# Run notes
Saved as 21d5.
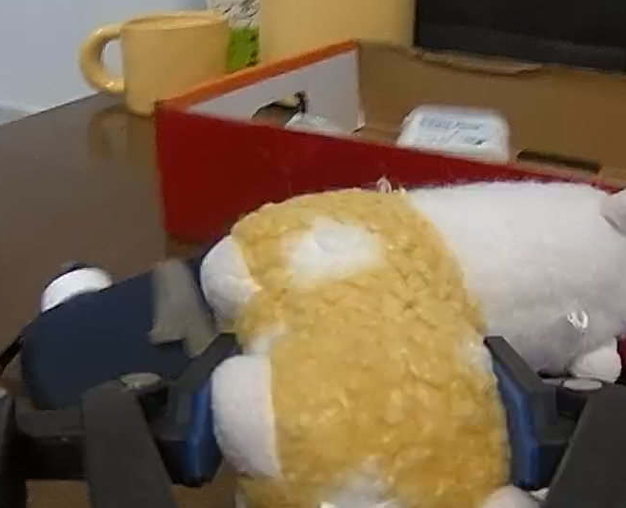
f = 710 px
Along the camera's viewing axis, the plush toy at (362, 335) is 112 mm out.
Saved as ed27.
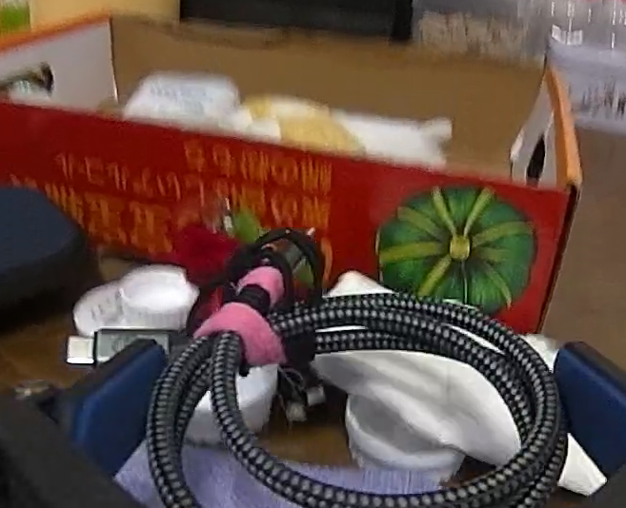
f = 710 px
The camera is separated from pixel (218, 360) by 127 mm.
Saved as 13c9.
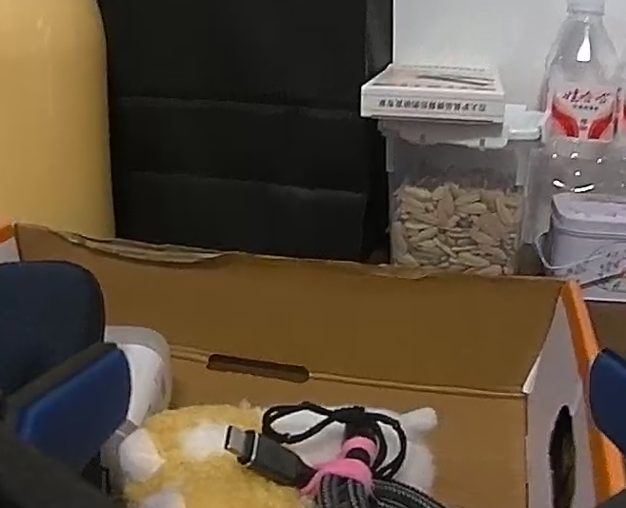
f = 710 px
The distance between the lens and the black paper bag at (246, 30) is 520 mm.
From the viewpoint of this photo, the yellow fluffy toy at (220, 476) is 205 mm away.
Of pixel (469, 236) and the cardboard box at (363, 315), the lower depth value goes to the cardboard box at (363, 315).
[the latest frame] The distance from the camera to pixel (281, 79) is 520 mm.
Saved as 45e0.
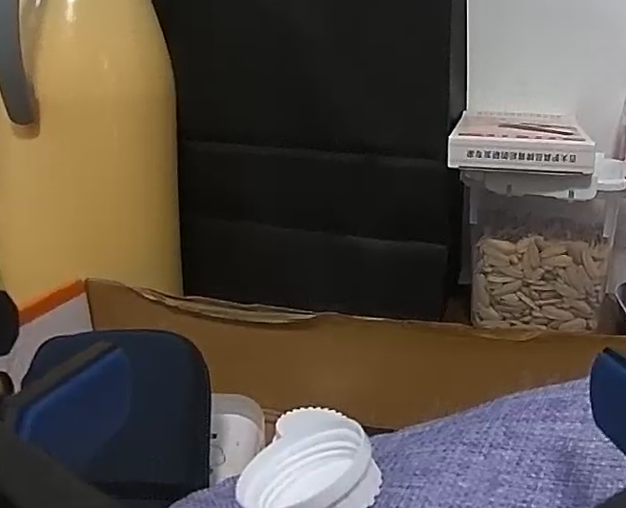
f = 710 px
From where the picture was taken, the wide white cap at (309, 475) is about 187 mm away.
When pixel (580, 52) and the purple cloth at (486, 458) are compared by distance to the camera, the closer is the purple cloth at (486, 458).
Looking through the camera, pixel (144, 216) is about 467 mm away.
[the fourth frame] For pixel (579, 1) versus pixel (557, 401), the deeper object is pixel (579, 1).
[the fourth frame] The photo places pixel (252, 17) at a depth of 523 mm.
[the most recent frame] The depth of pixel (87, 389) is 113 mm.
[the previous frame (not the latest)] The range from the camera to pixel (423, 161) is 501 mm.
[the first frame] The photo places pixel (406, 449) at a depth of 100 mm.
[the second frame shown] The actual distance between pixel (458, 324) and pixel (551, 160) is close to 190 mm.
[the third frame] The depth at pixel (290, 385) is 377 mm.
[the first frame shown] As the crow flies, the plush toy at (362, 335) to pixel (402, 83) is 415 mm.
